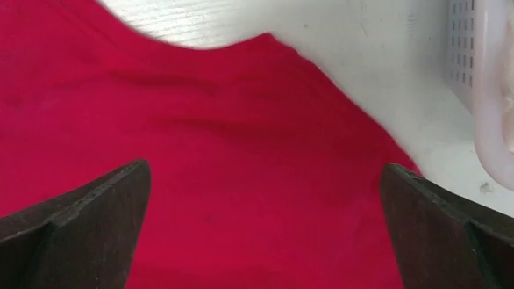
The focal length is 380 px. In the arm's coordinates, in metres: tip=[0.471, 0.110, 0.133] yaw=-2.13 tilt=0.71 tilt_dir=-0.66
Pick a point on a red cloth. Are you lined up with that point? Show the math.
Red cloth: at (48, 96)
Where the gripper would land if lowered vertically: (251, 119)
Offset right in the image: about -0.135 m
Offset up in the image: about 0.017 m
Image right, in the arm's axes = (cos(yaw), sin(yaw)) = (cos(-2.13), sin(-2.13)) = (-0.531, -0.848)
Image up, in the arm's axes = (-sin(yaw), cos(yaw)) = (0.848, -0.531)
Move = offset right * image right + offset up * image up = -0.135 * (-0.531, -0.848) + 0.017 * (0.848, -0.531) = (0.086, 0.105) m
Target = tip + move = (0.471, 0.110) + (0.086, 0.105) = (0.557, 0.215) m
Distance to move = sqrt(0.086^2 + 0.105^2) = 0.136 m
Lined up (within 0.02 m)? 0.136 >= 0.02, so no
